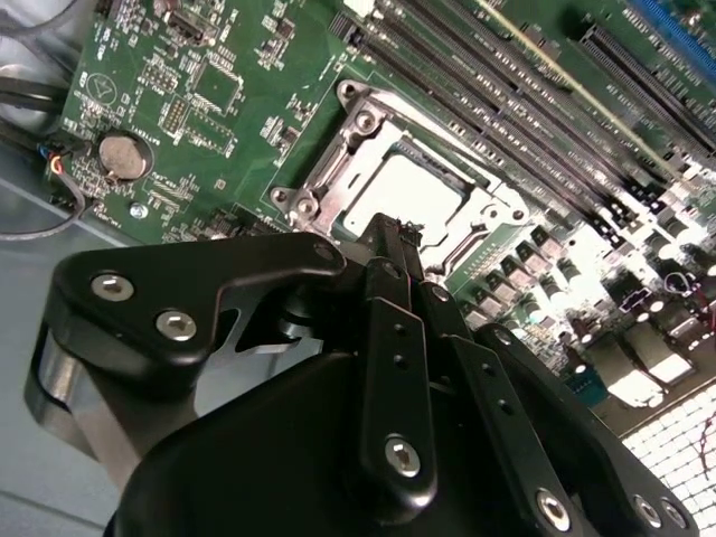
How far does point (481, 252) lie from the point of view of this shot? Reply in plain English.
The image puts point (481, 252) at a depth of 215 mm.

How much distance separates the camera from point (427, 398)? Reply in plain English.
Measured from the camera, point (427, 398) is 77 mm away.

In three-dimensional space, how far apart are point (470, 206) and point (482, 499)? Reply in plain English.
Between point (470, 206) and point (482, 499), the distance is 144 mm.

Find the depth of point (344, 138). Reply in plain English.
Point (344, 138) is at a depth of 182 mm.

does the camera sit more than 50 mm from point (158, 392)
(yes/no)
Yes.

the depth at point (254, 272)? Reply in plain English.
The depth of point (254, 272) is 93 mm.

